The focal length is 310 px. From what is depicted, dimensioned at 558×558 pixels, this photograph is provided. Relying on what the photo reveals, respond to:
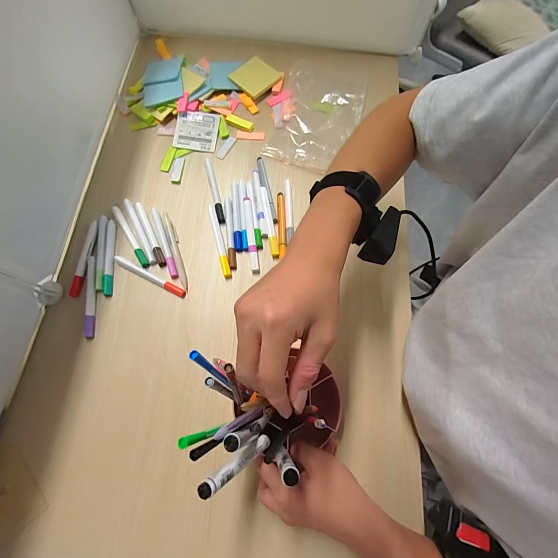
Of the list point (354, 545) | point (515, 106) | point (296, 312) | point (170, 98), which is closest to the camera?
point (296, 312)

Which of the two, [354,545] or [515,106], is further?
[354,545]

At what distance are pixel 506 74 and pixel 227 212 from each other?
386 millimetres

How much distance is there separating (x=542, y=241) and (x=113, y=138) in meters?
0.655

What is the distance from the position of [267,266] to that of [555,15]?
4.474 feet

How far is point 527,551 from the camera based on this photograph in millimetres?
265

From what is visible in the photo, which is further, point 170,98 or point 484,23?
point 484,23

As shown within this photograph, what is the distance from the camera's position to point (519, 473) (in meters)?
0.245

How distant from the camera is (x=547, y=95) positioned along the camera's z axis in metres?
0.239

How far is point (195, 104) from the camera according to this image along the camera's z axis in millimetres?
587

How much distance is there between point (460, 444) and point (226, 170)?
51.4 cm

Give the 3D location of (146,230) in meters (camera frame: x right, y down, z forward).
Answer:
(-0.216, -0.080, 0.505)

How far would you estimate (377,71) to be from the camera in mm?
671

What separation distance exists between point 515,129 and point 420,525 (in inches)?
16.31

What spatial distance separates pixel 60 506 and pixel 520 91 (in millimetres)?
646

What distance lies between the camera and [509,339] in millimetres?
272

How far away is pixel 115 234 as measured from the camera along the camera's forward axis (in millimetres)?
503

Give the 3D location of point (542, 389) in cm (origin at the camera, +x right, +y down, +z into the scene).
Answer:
(19.9, 8.3, 23.4)

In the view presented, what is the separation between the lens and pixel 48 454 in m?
0.414

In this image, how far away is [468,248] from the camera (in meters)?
0.399

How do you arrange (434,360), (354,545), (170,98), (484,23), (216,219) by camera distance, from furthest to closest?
(484,23)
(170,98)
(216,219)
(434,360)
(354,545)

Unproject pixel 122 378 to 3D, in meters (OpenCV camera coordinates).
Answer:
(-0.221, 0.141, 0.436)

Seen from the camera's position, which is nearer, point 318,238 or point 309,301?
point 309,301
